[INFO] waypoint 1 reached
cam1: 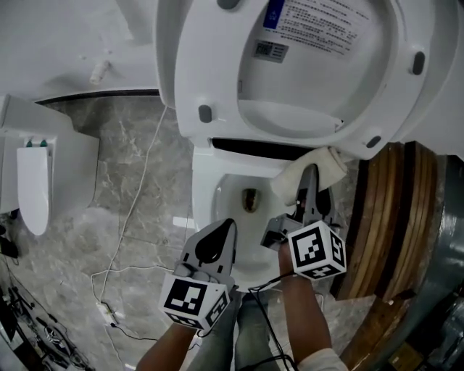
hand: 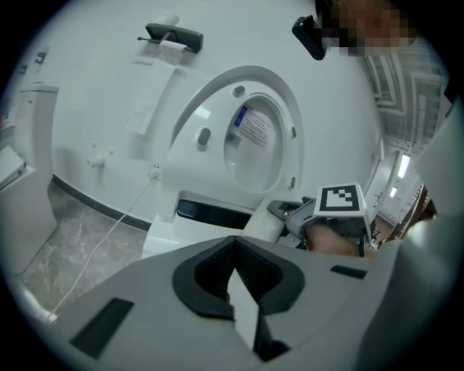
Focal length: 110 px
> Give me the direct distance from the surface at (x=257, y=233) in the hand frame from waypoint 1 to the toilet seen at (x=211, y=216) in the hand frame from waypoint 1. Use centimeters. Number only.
12.2
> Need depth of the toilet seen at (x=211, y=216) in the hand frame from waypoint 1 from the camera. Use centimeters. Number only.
26.9
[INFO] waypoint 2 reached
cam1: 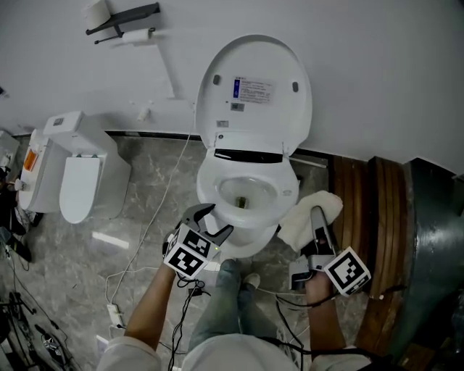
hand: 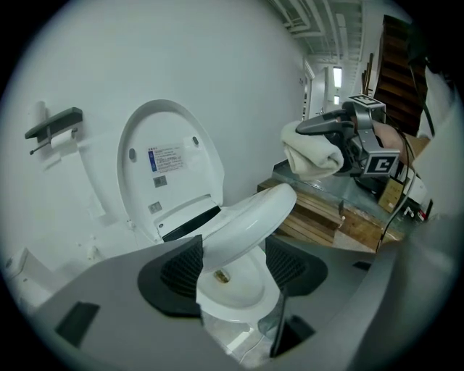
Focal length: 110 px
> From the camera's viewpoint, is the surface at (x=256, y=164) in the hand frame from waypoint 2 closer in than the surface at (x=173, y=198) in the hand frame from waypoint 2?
No.
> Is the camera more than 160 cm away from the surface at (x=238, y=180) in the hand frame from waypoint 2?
No.
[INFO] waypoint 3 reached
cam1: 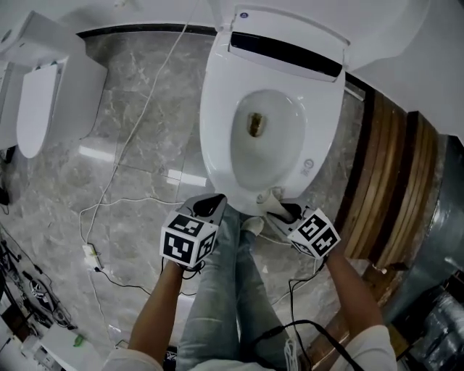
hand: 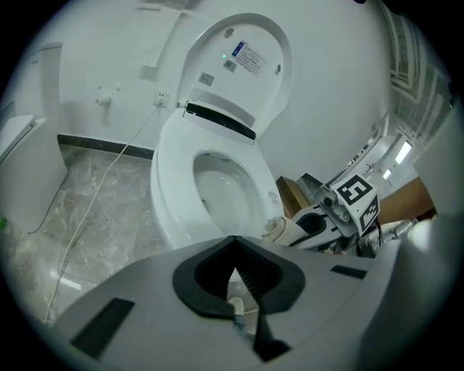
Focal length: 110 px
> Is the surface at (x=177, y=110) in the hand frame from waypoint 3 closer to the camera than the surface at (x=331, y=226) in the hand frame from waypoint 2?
Yes.
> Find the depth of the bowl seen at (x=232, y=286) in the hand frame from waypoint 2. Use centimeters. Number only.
48.1
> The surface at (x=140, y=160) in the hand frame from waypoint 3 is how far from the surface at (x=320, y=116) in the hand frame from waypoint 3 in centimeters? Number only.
150.1
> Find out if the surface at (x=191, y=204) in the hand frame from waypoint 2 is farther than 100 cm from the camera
No.
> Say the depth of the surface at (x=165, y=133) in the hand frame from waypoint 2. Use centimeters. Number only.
37.3
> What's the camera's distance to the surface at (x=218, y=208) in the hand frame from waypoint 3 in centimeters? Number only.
49.4
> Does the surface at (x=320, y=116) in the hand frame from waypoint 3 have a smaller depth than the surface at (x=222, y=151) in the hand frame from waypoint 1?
No.
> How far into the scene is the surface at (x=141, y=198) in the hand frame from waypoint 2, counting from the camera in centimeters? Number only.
34.3
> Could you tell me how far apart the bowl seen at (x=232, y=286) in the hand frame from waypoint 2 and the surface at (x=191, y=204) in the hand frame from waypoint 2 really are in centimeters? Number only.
51.2
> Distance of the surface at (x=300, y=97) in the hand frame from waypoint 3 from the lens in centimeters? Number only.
57.7
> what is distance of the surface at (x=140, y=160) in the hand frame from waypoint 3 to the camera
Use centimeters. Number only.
65.6
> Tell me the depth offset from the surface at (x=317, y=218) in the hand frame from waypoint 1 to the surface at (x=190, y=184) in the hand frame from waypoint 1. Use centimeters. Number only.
10.0
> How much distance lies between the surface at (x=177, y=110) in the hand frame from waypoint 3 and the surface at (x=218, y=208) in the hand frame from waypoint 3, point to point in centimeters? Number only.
42.1
